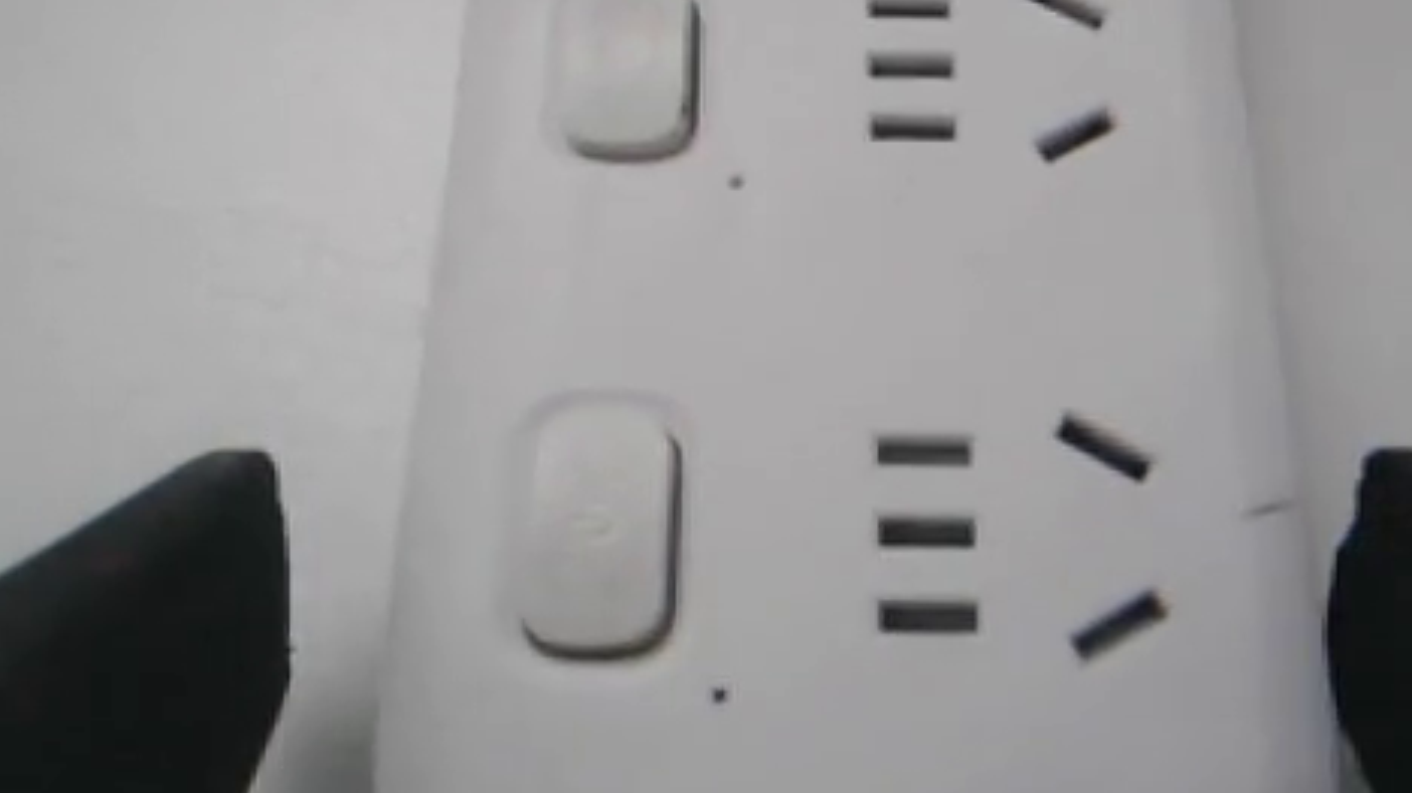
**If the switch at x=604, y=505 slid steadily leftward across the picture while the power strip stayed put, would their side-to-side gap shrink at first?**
no

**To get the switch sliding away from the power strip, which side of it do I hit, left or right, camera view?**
right

